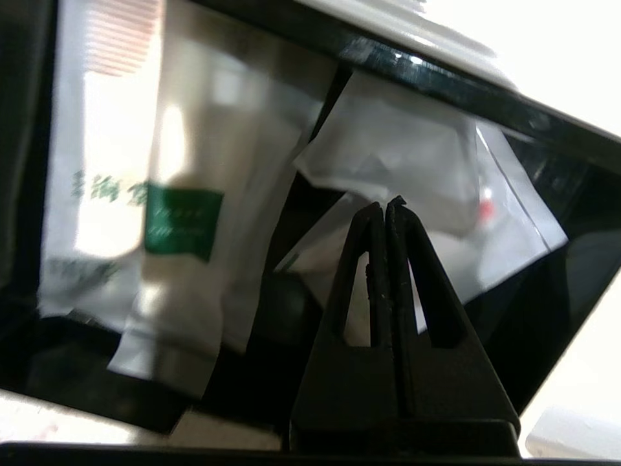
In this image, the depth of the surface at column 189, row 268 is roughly 16.3 cm.
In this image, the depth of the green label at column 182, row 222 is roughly 15.5 cm.
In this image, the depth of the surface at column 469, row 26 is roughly 9.7 cm.
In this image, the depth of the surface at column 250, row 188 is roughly 15.4 cm.
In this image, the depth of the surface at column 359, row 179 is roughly 14.8 cm.
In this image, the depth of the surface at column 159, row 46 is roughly 13.5 cm.
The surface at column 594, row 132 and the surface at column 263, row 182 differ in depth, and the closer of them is the surface at column 594, row 132.
